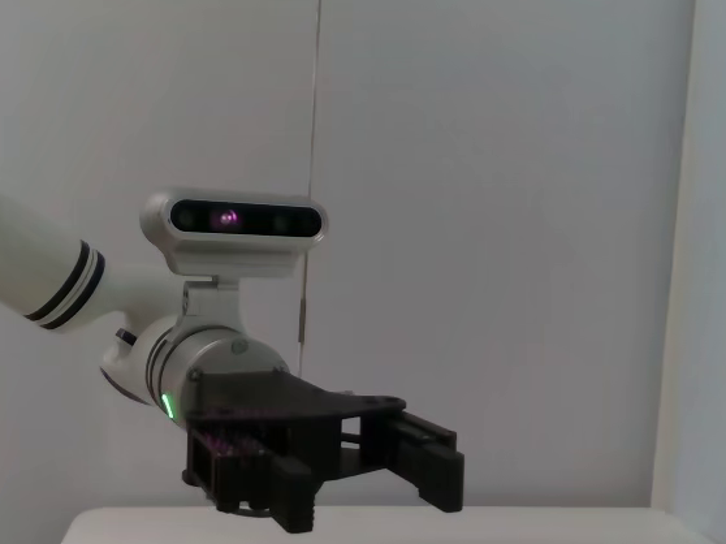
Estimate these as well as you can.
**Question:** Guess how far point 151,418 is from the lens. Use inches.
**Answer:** 28.3

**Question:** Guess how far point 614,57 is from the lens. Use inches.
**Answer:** 29.6

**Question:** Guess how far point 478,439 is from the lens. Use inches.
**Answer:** 30.5

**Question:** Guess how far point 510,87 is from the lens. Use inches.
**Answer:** 29.0

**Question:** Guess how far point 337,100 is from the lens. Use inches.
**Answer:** 28.0

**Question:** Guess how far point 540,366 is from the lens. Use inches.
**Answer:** 30.6

